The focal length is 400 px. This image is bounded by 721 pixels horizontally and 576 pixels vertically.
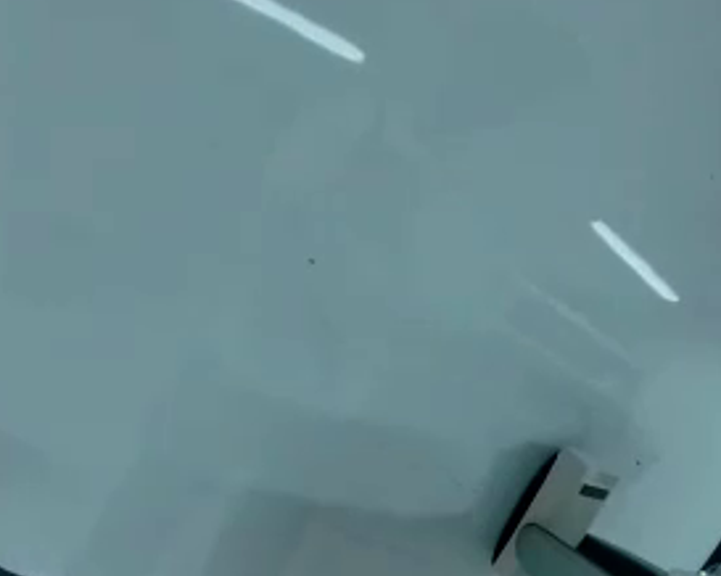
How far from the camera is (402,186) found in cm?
20.8

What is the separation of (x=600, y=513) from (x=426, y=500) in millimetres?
180

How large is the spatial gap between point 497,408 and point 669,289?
0.17 m

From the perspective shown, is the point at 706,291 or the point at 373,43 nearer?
the point at 373,43

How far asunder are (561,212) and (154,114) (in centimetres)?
21.8

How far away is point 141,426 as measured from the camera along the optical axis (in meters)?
0.20

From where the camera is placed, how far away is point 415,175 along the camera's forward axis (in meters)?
0.21

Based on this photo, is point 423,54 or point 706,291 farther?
point 706,291

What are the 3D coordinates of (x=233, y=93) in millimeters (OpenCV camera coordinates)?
(-60, -91, 191)

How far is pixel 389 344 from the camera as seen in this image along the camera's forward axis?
0.21 meters

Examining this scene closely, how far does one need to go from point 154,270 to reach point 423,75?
0.16 metres

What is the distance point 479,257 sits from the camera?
219 millimetres

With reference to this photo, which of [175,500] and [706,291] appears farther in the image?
[706,291]

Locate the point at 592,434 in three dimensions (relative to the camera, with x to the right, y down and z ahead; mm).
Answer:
(173, 105, 251)

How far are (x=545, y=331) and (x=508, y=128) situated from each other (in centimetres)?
12.2

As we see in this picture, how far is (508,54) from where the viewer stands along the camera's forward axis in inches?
8.24

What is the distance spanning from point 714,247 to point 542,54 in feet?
0.68

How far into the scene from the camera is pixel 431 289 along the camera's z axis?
0.22 m

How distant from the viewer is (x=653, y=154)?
23.2cm

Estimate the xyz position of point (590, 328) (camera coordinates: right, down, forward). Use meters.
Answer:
(0.151, 0.021, 0.238)

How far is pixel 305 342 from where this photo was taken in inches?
8.18
